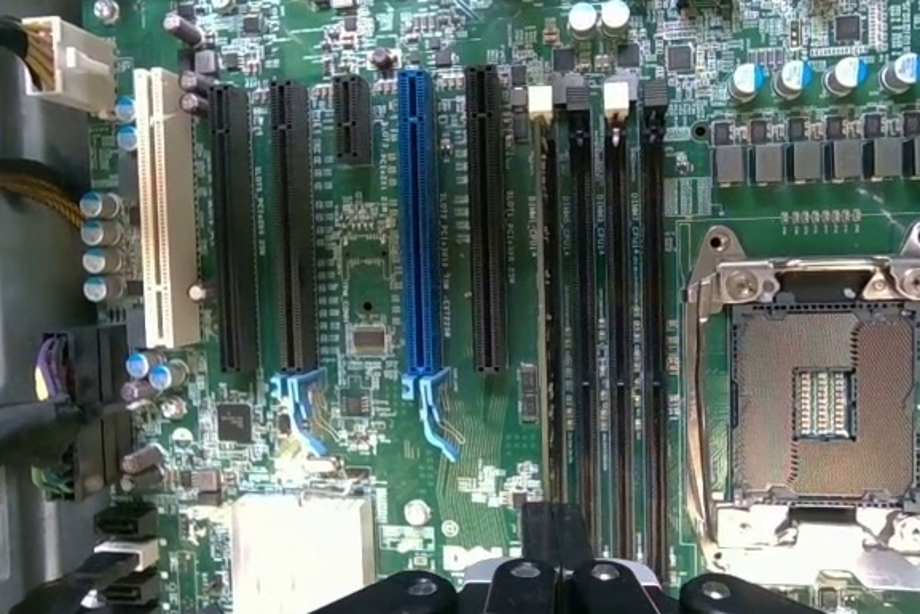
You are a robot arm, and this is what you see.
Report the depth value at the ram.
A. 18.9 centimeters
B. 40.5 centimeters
A
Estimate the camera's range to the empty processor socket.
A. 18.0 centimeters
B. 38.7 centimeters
A
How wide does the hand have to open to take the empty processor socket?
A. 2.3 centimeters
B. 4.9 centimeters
B
